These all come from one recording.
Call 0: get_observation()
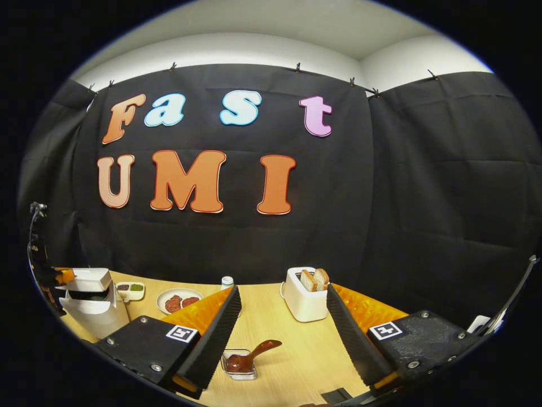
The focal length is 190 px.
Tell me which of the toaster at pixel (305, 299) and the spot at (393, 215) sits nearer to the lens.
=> the toaster at pixel (305, 299)
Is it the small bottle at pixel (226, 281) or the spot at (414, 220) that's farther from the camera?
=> the spot at (414, 220)
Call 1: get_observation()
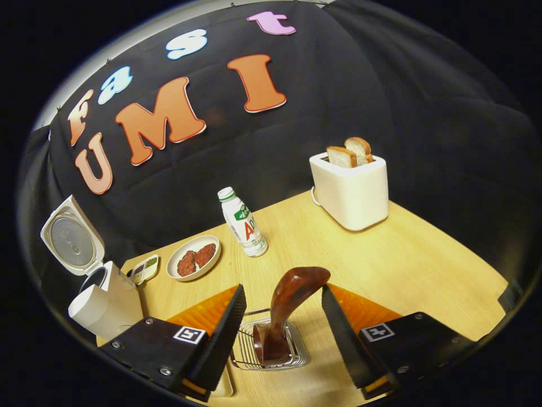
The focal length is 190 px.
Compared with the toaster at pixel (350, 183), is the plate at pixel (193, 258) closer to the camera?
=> no
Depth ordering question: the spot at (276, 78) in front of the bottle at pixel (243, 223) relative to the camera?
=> no
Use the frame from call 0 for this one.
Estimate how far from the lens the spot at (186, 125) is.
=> approximately 0.703 metres
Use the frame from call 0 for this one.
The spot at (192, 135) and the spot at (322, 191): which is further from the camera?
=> the spot at (322, 191)
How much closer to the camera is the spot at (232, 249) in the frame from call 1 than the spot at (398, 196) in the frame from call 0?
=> 0.237 metres
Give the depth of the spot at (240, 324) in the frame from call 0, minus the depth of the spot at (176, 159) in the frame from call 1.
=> -0.135 metres
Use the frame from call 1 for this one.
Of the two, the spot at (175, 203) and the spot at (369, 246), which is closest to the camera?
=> the spot at (369, 246)
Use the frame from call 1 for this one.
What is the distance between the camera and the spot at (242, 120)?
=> approximately 0.575 metres
